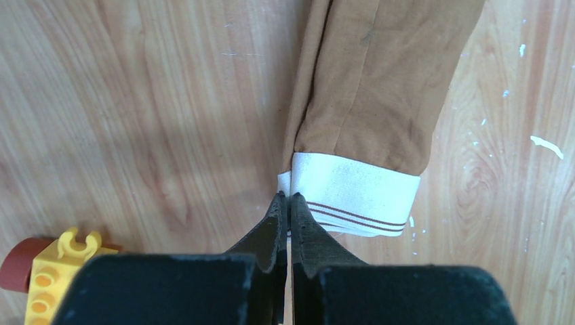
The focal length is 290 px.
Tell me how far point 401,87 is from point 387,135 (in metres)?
0.02

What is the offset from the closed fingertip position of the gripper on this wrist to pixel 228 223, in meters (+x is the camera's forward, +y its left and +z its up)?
(0.031, 0.038, -0.018)

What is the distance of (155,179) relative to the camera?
0.17 meters

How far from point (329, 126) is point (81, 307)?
0.12 m

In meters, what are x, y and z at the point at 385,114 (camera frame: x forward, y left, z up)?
(0.140, -0.044, 0.025)

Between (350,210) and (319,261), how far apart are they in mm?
78

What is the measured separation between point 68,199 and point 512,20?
10.82 inches

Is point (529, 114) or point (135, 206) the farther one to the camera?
point (529, 114)

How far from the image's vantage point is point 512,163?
0.20m

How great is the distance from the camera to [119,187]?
0.16m

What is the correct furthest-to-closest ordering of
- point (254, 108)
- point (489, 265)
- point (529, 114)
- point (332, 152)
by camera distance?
point (489, 265) → point (529, 114) → point (254, 108) → point (332, 152)

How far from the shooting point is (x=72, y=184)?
160mm

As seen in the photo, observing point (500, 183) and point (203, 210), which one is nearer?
point (203, 210)

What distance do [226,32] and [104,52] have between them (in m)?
0.06

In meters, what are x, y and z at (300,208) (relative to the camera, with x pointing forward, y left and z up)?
(0.119, -0.003, -0.017)

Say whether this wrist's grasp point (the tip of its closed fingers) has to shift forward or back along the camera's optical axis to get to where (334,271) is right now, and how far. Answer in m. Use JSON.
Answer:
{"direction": "back", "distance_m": 0.115}

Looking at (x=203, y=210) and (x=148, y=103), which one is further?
(x=203, y=210)

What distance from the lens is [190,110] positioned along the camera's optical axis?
0.16 m

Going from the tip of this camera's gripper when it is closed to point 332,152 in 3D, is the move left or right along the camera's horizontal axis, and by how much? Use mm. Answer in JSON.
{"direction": "right", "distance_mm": 20}

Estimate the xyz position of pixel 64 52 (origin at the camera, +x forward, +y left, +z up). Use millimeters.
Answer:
(141, 112, 55)

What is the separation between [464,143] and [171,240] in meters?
0.20

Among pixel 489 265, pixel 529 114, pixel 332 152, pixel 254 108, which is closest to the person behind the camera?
pixel 332 152

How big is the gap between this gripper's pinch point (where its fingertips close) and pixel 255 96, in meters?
0.06

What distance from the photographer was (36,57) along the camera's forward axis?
141 millimetres

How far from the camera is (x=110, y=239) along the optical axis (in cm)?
17.2

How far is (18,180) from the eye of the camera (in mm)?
155

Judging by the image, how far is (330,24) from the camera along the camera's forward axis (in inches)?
5.35
